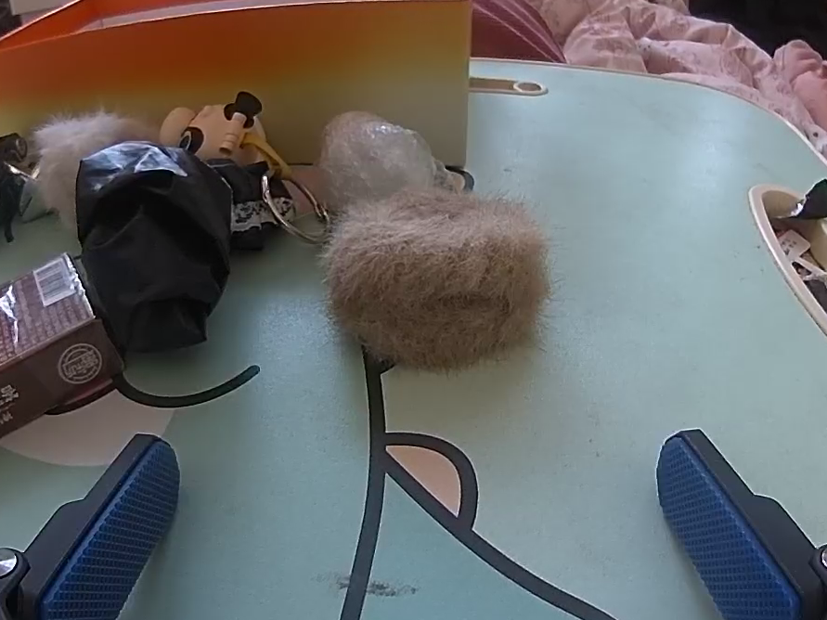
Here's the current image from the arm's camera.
would the brown fluffy ball near (435, 277) be more than 100 millimetres across
True or false? false
distance camera the brown fluffy ball near (435, 277)
Measure in millimeters. 128
what is distance of the black pouch near (151, 207) to the camera
Measure in millimeters. 125
How much distance lies between the brown fluffy ball near (435, 277) and the black pouch near (151, 207), point to point in millimeters? 70
